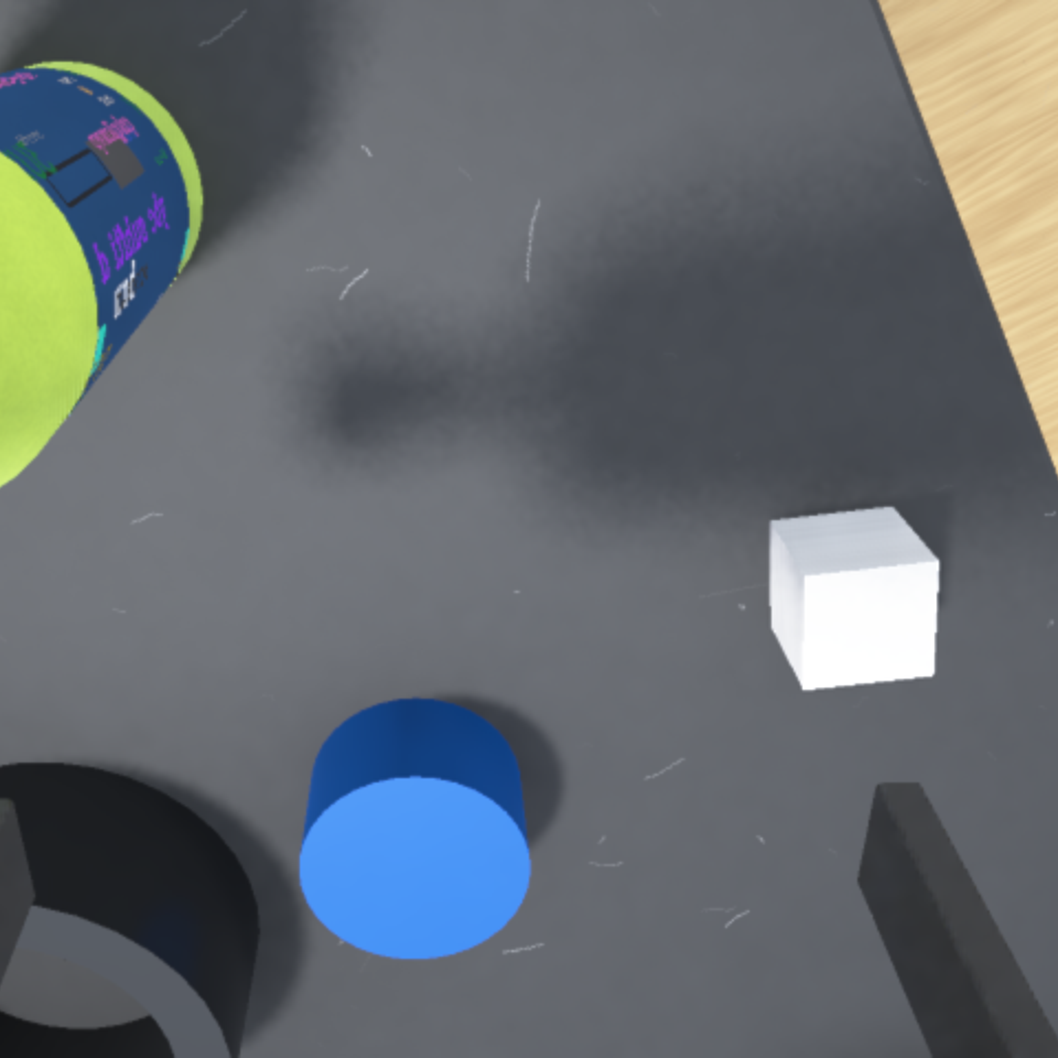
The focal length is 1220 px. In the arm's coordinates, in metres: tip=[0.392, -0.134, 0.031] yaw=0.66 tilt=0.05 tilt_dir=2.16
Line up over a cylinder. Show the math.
Cylinder: pixel (415, 829)
Where the gripper would land: (437, 474)
Offset right in the image ≈ -0.007 m
Offset up in the image ≈ -0.072 m
Image right, in the arm's axes = (cos(yaw), sin(yaw)) = (cos(0.66), sin(0.66)) = (0.790, 0.613)
Image up, in the arm's axes = (-sin(yaw), cos(yaw)) = (-0.613, 0.790)
Move = offset right × image right + offset up × image up = -0.007 × (0.790, 0.613) + (-0.072) × (-0.613, 0.790) = (0.039, -0.061) m
Target = tip + move = (0.392, -0.134) + (0.039, -0.061) = (0.431, -0.195) m
Distance to move = √(0.039² + (-0.061)²) = 0.072 m
Lined up before moving (within 0.02 m)? 0.072 ≥ 0.02, so no
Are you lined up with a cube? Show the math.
Cube: pixel (854, 598)
Where the gripper would land: (437, 474)
Offset right in the image ≈ 0.084 m
Offset up in the image ≈ -0.019 m
Image right, in the arm's axes = (cos(yaw), sin(yaw)) = (cos(0.66), sin(0.66)) = (0.790, 0.613)
Image up, in the arm's axes = (-sin(yaw), cos(yaw)) = (-0.613, 0.790)
Move = offset right × image right + offset up × image up = 0.084 × (0.790, 0.613) + (-0.019) × (-0.613, 0.790) = (0.078, 0.036) m
Target = tip + move = (0.392, -0.134) + (0.078, 0.036) = (0.470, -0.098) m
Distance to move = √(0.078² + 0.036²) = 0.086 m
Lined up (within 0.02 m)? 0.086 ≥ 0.02, so no
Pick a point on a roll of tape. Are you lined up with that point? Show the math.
Roll of tape: pixel (93, 909)
Where the gripper would land: (437, 474)
Offset right in the image ≈ -0.075 m
Offset up in the image ≈ -0.080 m
Image right, in the arm's axes = (cos(yaw), sin(yaw)) = (cos(0.66), sin(0.66)) = (0.790, 0.613)
Image up, in the arm's axes = (-sin(yaw), cos(yaw)) = (-0.613, 0.790)
Move = offset right × image right + offset up × image up = -0.075 × (0.790, 0.613) + (-0.080) × (-0.613, 0.790) = (-0.010, -0.109) m
Target = tip + move = (0.392, -0.134) + (-0.010, -0.109) = (0.382, -0.243) m
Distance to move = √((-0.010)² + (-0.109)²) = 0.109 m
Lined up (within 0.02 m)? 0.109 ≥ 0.02, so no
